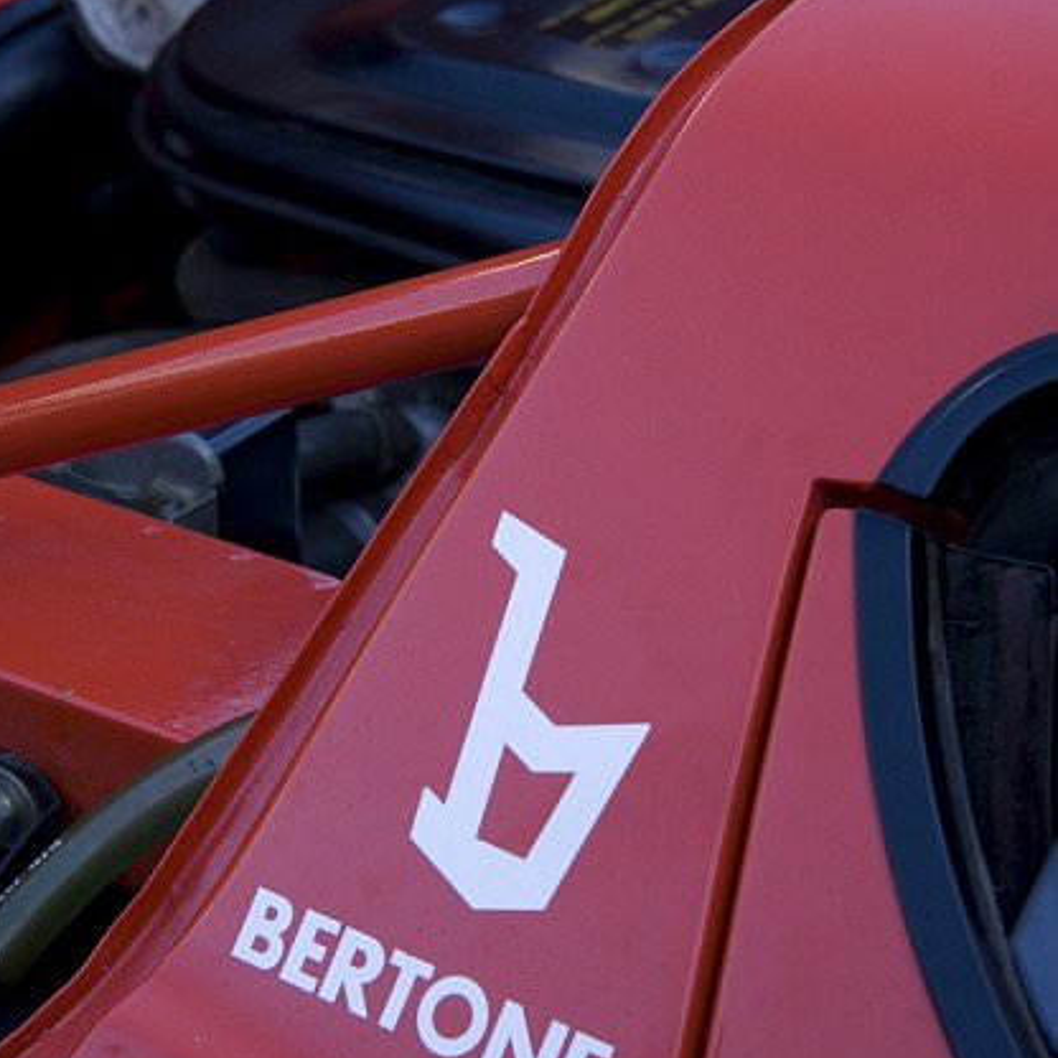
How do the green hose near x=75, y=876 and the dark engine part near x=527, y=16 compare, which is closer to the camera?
The green hose

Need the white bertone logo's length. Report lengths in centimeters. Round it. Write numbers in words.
Eleven centimetres

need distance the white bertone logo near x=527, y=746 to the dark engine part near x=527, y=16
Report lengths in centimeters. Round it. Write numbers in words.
Fifty-eight centimetres

